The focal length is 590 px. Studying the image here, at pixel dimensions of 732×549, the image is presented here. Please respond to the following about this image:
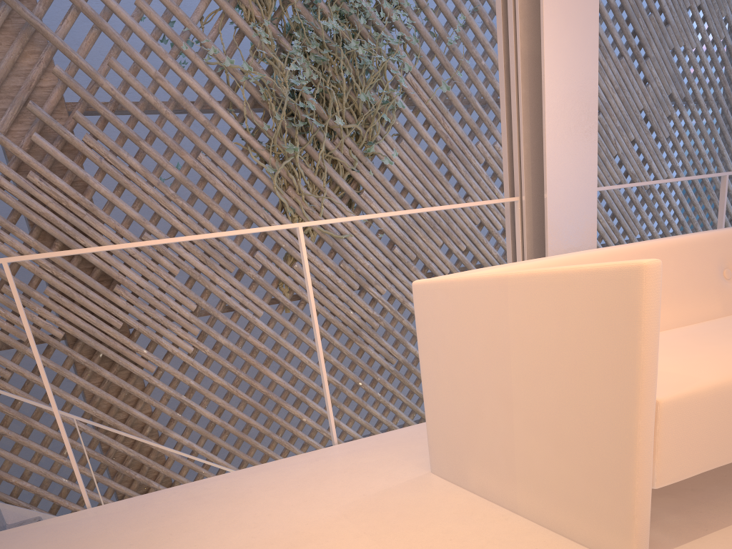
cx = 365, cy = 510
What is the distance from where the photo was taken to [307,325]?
2843mm

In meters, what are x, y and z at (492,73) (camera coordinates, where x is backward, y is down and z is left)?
(-2.92, -2.17, -0.63)

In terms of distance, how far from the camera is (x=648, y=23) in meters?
3.32

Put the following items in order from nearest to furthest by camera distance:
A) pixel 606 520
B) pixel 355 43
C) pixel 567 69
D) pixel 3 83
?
pixel 606 520, pixel 567 69, pixel 3 83, pixel 355 43

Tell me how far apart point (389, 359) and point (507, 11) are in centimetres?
180

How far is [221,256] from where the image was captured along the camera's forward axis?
2.51m

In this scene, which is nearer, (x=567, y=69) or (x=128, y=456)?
(x=567, y=69)

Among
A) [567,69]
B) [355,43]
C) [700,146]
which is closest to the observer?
[567,69]

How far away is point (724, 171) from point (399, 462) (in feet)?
13.9

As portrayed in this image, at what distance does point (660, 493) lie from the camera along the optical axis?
903 millimetres

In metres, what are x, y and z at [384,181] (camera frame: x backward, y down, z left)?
(-2.78, -1.56, -0.09)

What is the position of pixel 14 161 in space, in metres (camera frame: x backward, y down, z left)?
(-2.12, -1.26, 1.27)

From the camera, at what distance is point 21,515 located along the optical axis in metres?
2.36

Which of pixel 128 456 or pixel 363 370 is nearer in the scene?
pixel 128 456

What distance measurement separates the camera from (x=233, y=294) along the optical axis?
8.44 feet

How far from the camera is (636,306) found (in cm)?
61

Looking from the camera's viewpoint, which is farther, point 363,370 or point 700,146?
point 700,146

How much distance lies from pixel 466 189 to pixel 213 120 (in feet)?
4.25

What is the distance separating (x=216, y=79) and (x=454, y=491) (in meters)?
2.24

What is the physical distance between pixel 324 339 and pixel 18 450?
244cm

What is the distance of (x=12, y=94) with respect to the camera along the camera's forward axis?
6.87ft

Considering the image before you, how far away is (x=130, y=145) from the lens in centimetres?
347

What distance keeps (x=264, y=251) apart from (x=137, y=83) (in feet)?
2.37
